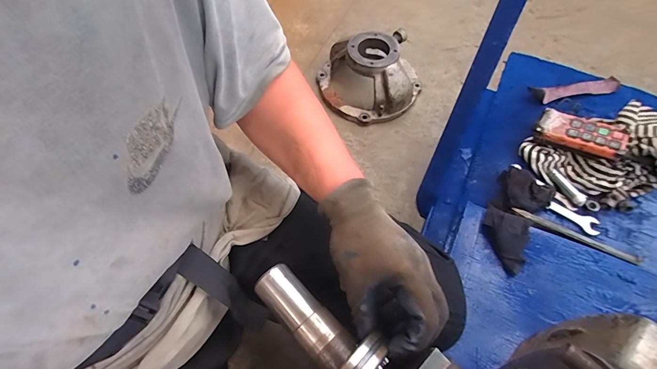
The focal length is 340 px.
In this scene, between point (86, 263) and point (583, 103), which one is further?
point (583, 103)

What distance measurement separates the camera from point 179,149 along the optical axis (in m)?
0.271

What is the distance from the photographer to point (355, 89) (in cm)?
108.4

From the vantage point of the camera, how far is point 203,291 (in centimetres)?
37.8

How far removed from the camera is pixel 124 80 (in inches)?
8.26

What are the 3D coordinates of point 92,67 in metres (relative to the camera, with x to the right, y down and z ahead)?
(-0.132, -0.065, 0.191)

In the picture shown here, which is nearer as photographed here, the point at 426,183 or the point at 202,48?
the point at 202,48

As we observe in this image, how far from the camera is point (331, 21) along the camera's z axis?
1.305m

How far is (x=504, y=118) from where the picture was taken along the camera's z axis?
80.7cm

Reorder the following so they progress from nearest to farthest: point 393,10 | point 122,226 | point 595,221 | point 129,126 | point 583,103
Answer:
point 129,126, point 122,226, point 595,221, point 583,103, point 393,10

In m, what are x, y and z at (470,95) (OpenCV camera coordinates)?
(0.268, -0.169, 0.642)

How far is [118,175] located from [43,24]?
0.094m

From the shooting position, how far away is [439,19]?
51.91 inches

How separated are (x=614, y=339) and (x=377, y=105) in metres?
0.840

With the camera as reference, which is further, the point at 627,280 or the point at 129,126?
the point at 627,280

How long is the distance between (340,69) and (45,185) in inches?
39.84

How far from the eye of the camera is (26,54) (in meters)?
0.162

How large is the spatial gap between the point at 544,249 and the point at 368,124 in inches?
23.64

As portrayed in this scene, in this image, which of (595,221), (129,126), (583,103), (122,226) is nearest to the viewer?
(129,126)

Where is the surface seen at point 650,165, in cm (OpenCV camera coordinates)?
(63.7, -3.9, 67.5)

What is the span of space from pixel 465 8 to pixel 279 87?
1.273m

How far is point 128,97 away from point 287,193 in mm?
279

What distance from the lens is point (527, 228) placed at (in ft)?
2.106
